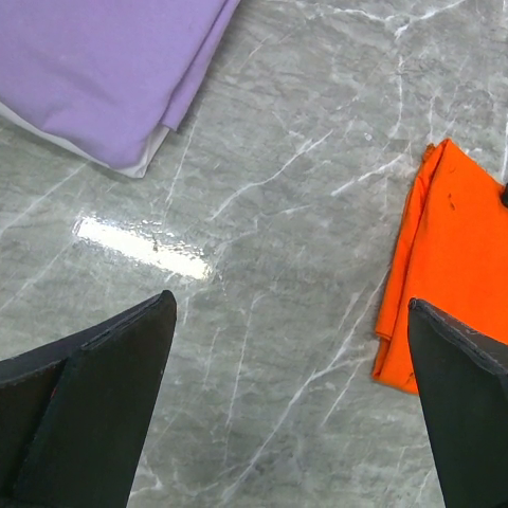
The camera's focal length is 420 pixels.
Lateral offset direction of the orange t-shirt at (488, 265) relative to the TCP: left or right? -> Right.
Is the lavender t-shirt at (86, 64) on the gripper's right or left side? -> Left.
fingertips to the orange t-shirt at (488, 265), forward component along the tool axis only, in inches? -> 5.6 inches.
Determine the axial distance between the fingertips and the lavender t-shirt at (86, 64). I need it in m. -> 0.172 metres.
